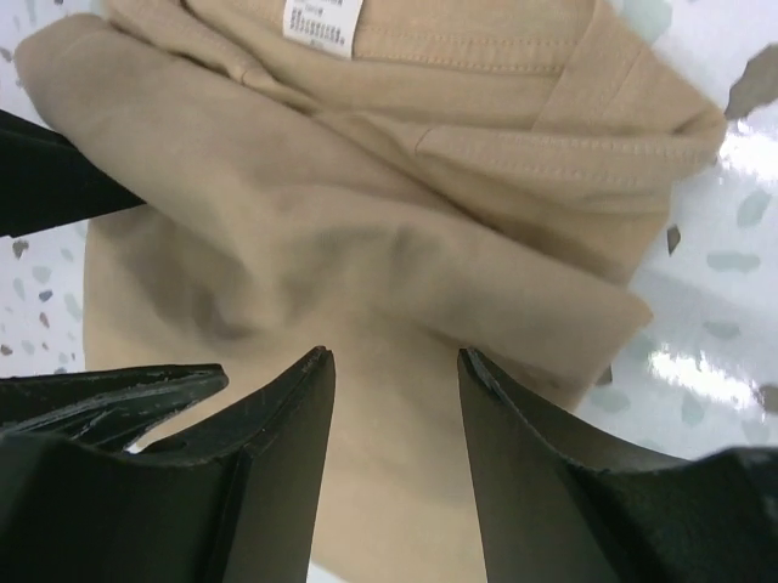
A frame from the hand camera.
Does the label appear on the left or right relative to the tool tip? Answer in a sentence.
Relative to the gripper, the label is on the left.
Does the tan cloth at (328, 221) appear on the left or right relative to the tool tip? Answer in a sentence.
Relative to the gripper, the tan cloth is on the left.
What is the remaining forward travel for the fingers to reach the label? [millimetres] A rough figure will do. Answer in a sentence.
Measured along the approach axis, the fingertips are short of the label by 109 mm.
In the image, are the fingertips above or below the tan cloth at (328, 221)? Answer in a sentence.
In the image, the fingertips are below the tan cloth at (328, 221).
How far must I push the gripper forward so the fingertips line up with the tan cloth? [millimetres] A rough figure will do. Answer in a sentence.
Along the gripper's pointing direction, the tan cloth lies ahead of the fingertips by 25 mm.
